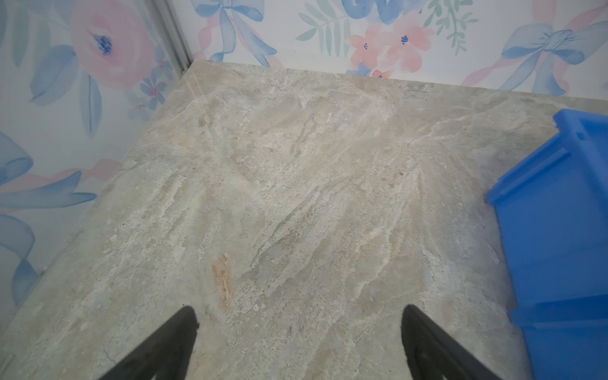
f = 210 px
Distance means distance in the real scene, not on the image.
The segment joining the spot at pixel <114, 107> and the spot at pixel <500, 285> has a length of 23.5 inches.
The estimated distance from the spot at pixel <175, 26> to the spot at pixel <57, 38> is 8.2 inches.
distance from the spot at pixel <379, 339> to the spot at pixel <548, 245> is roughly 7.1 inches
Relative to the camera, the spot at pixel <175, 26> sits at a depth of 16.8 inches.
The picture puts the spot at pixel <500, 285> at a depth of 9.3 inches.
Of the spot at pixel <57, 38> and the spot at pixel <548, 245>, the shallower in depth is the spot at pixel <548, 245>.
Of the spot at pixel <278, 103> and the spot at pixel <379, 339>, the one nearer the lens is the spot at pixel <379, 339>.
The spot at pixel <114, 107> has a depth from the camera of 14.2 inches.
